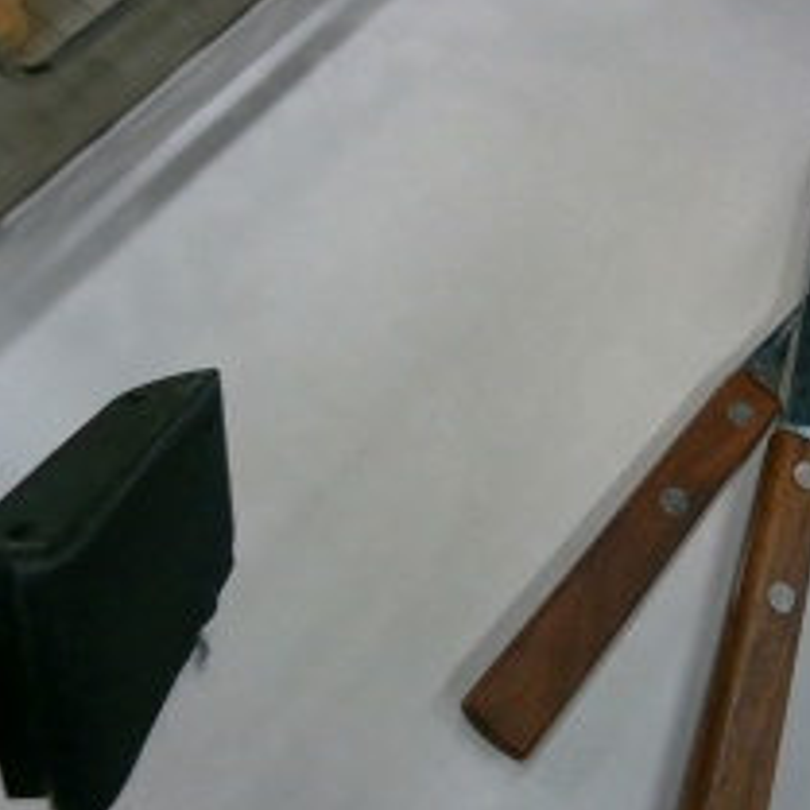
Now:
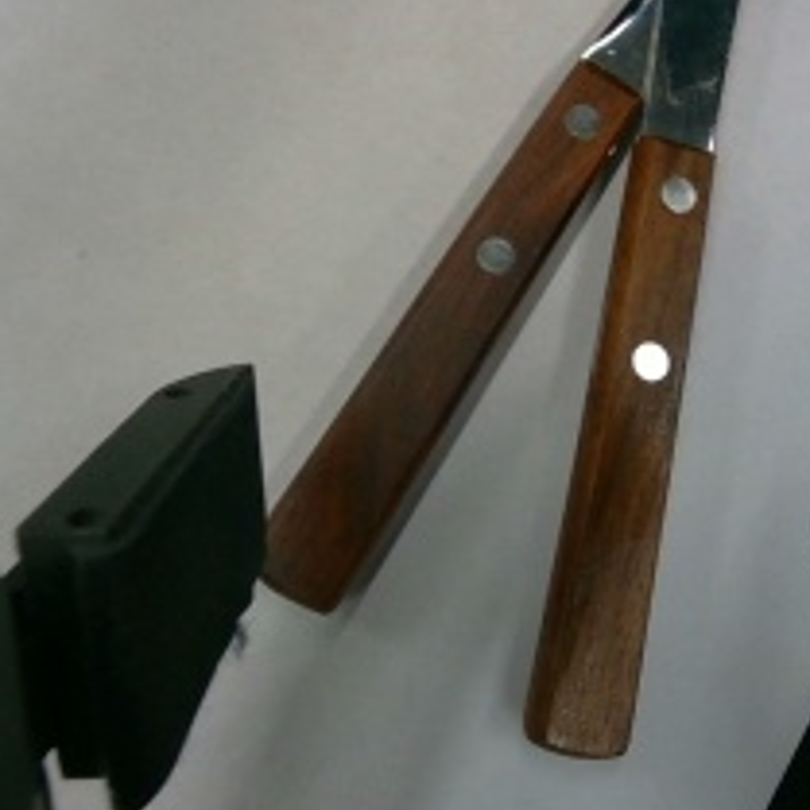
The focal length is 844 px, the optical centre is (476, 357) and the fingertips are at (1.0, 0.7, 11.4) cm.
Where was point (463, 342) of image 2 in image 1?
[646, 562]
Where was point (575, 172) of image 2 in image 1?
[733, 449]
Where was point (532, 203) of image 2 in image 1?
[702, 467]
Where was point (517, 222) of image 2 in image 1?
[690, 479]
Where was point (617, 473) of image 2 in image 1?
[752, 683]
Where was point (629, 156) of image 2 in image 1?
[766, 441]
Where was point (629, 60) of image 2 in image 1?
[772, 373]
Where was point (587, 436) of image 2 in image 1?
[728, 647]
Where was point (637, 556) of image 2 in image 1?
[764, 748]
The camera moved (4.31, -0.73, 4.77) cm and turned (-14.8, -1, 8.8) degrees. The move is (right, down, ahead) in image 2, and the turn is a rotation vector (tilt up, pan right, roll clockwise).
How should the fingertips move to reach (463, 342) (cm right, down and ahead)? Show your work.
Match in image 1: (646, 562)
Lens distortion: small
Without the rotation = (646, 562) rotated by (14.8, 1, -8.8) degrees = (669, 313)
Shift in x = 669 - 463 = 206 px
Pixels from centre = 669 - 476 = 193 px
Depth = (focal length * move right - pixels from centre * move ahead) / shift = (844 * 4.31 - 193 * 4.77) / 206 = (3637.64 - 920.61) / 206 = 2717.03 / 206 = 13.2 cm
Right of the camera = (x - centre x) * depth / focal length = (463 - 476) * 13.2 / 844 = -0.2 cm
Down from the camera = (y - centre y) * depth / focal length = (342 - 357) * 13.2 / 844 = -0.2 cm
Offset = (right, down, depth) - fingertips = (-0.2, -0.2, 13.2) - (1.0, 0.7, 11.4) = (-1.2, -0.9, 1.8) cm
Would the fingertips close on that exact spot? no
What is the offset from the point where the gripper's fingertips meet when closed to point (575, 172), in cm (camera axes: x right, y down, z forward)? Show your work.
Match in image 1: (733, 449)
Lens distortion: small
Without the rotation = (733, 449) rotated by (14.8, 1, -8.8) degrees = (747, 188)
Shift in x = 747 - 575 = 172 px
Pixels from centre = 747 - 476 = 271 px
Depth = (focal length * move right - pixels from centre * move ahead) / shift = (844 * 4.31 - 271 * 4.77) / 172 = (3637.64 - 1292.67) / 172 = 2344.97 / 172 = 13.6 cm
Right of the camera = (x - centre x) * depth / focal length = (575 - 476) * 13.6 / 844 = 1.6 cm
Down from the camera = (y - centre y) * depth / focal length = (172 - 357) * 13.6 / 844 = -3.0 cm
Offset = (right, down, depth) - fingertips = (1.6, -3.0, 13.6) - (1.0, 0.7, 11.4) = (0.6, -3.7, 2.2) cm
Would the fingertips close on that exact spot? no
